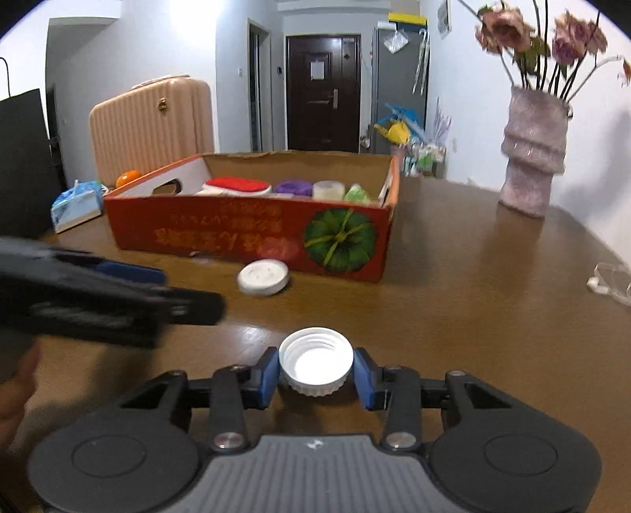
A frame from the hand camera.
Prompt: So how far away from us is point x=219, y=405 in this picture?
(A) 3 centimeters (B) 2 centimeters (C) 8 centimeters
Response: (C) 8 centimeters

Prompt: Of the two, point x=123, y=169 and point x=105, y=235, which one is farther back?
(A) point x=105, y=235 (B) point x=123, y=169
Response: (B) point x=123, y=169

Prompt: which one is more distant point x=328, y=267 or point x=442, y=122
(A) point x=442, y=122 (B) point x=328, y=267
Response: (A) point x=442, y=122

